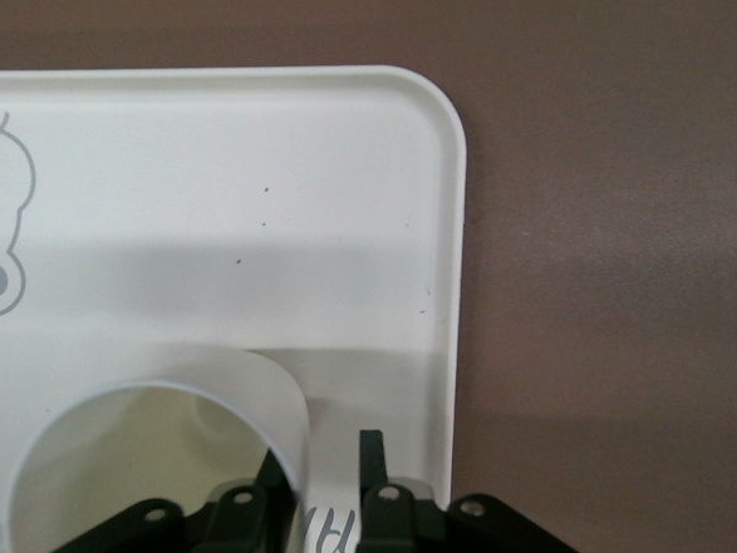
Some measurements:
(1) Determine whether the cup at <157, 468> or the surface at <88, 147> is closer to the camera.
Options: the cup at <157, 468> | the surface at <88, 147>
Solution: the cup at <157, 468>
